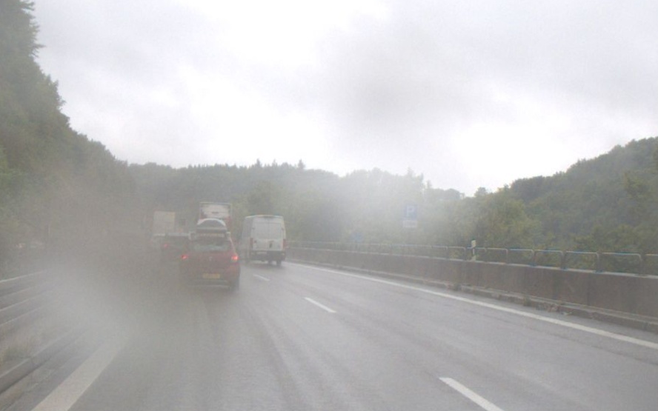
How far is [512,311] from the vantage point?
2640cm

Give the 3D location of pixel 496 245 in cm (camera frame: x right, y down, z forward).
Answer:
(806, 186, 5813)

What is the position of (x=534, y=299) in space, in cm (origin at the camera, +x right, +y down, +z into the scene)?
(482, 212, 2840)

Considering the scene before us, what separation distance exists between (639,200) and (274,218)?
2281 centimetres

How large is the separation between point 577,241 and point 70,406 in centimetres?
3452

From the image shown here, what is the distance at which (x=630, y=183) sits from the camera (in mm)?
45567

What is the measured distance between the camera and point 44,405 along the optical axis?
1067cm

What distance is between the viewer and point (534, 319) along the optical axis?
23.5 metres

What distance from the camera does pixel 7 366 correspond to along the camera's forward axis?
1262 centimetres

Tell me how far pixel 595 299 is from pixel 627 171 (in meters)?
20.7

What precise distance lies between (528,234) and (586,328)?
36873mm

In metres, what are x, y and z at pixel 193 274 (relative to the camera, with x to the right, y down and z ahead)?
(-3.70, 1.79, 32.41)

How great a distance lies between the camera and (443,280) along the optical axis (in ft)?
133

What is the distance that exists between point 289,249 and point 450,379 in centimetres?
5001

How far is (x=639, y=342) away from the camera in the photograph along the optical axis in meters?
18.6

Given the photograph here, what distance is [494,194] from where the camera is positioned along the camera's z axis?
6766 centimetres

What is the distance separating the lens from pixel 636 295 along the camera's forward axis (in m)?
23.3
